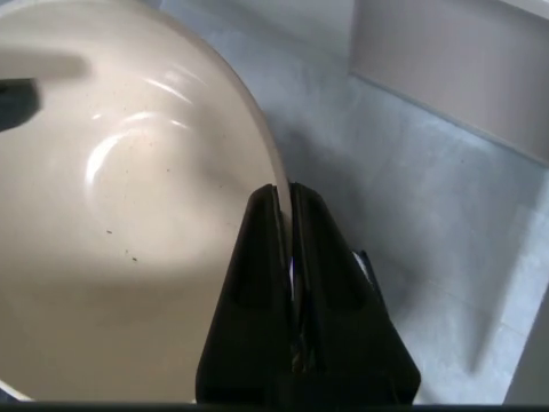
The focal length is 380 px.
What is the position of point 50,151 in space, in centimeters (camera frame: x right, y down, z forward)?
(-10.0, -2.4, 16.2)

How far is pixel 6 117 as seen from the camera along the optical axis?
0.464ft

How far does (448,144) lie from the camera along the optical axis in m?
0.62

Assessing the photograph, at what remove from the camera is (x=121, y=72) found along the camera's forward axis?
15.0 cm

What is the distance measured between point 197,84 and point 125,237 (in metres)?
0.08

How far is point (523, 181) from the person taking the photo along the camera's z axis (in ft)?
1.98

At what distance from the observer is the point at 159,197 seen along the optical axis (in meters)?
0.17

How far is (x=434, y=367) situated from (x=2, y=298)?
73.4 centimetres

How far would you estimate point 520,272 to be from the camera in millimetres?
639

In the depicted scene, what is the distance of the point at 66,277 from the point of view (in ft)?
0.56

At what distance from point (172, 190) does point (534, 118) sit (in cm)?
57.3

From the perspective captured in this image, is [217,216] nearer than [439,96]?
Yes

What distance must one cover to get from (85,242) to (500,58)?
0.60 meters

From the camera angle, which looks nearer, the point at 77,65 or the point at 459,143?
the point at 77,65

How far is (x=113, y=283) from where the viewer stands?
0.17 metres

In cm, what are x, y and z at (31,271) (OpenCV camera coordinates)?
(-11.2, 3.0, 16.6)

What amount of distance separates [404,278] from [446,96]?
0.32m

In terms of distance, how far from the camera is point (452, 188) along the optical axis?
0.65m

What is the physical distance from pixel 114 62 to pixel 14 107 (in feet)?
0.14

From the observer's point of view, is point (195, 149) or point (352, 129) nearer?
point (195, 149)

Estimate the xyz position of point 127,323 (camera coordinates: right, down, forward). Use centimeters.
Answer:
(-6.6, 5.3, 16.5)
